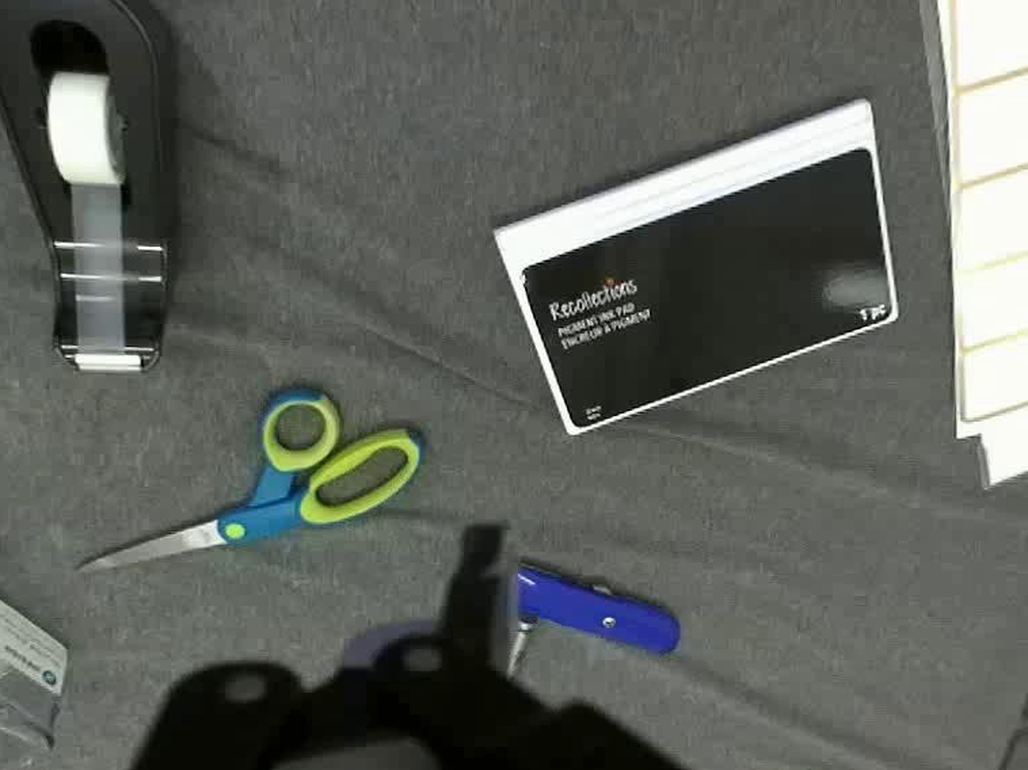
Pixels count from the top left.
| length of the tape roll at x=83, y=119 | 42 millimetres. |
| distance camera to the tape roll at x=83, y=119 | 382 millimetres. |
